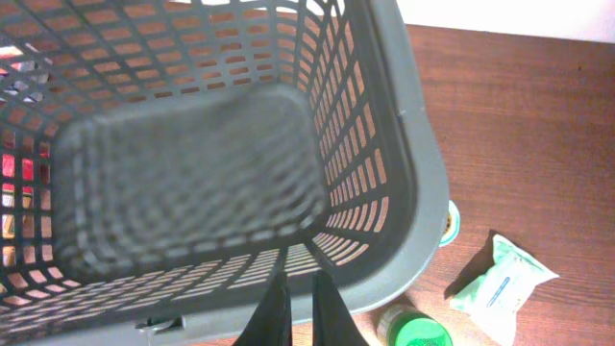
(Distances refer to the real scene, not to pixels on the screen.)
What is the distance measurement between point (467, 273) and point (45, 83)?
1.899 ft

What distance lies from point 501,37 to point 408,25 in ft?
0.512

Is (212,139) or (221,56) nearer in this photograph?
(221,56)

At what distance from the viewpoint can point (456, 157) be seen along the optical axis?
0.471m

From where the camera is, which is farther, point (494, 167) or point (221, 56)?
point (494, 167)

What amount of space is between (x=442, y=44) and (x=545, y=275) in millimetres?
373

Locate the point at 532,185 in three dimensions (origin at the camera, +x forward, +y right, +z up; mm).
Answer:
(464, 342, -21)

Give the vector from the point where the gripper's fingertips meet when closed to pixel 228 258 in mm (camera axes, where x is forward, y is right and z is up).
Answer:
(292, -95, -72)

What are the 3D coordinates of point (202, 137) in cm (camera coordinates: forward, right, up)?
(42.9, -14.1, 4.7)

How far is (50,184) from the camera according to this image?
39.4cm

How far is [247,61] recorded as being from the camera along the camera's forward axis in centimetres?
38.2

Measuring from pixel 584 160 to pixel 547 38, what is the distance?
0.213 m

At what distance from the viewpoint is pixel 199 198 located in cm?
41.3

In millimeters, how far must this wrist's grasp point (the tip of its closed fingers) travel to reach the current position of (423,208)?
84

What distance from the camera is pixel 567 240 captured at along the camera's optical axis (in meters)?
0.447

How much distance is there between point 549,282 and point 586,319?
0.211 ft

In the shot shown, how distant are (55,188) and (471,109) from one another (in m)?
0.600

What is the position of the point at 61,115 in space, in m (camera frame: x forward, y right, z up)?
(0.399, -0.314, 0.072)

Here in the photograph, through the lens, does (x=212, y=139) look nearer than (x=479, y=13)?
Yes

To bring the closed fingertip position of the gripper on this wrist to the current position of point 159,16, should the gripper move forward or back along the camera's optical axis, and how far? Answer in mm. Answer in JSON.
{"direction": "forward", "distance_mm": 183}

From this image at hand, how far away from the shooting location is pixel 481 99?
492mm

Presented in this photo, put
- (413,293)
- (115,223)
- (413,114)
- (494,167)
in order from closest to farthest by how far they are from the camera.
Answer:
(413,114), (115,223), (413,293), (494,167)

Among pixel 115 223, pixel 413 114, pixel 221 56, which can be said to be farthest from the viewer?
pixel 115 223

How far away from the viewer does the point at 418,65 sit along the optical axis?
1.651ft

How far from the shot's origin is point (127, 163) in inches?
16.50

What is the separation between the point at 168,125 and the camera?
1.409ft

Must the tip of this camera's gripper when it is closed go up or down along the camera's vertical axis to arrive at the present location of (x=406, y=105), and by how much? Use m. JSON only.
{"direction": "up", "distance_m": 0.069}
